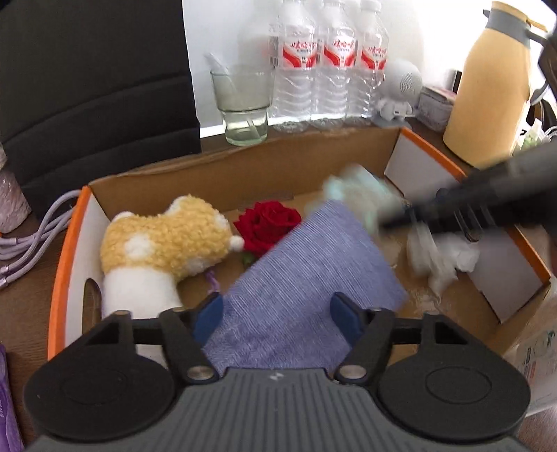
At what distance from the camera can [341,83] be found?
336 millimetres

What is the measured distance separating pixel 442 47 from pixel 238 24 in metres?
0.43

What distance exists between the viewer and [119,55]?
0.562 ft

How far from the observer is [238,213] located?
25.1 cm

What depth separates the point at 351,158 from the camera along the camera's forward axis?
0.26 metres

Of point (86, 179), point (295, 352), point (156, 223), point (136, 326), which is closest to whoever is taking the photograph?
point (136, 326)

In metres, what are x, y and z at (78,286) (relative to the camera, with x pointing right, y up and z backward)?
(-0.128, -0.035, -0.130)

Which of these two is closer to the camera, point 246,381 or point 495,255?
point 246,381

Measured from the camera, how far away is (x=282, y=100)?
338mm

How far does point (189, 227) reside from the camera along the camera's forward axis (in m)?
0.17

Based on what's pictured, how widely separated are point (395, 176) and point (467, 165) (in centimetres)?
20.6

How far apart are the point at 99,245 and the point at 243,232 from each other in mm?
121

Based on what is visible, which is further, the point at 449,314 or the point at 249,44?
the point at 249,44

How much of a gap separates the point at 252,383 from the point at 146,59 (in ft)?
0.89

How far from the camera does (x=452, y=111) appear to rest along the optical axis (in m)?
0.35

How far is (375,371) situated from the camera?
0.195ft

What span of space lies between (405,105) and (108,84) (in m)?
0.46

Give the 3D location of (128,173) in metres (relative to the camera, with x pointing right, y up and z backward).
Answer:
(-0.123, 0.049, -0.187)

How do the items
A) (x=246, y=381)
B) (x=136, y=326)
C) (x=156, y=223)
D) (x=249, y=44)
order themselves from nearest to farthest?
(x=246, y=381)
(x=136, y=326)
(x=156, y=223)
(x=249, y=44)

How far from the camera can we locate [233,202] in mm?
247

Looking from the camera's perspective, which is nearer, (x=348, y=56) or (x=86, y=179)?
(x=86, y=179)

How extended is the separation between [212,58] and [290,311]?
343mm

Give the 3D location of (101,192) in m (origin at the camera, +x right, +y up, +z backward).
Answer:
(-0.151, 0.035, -0.185)
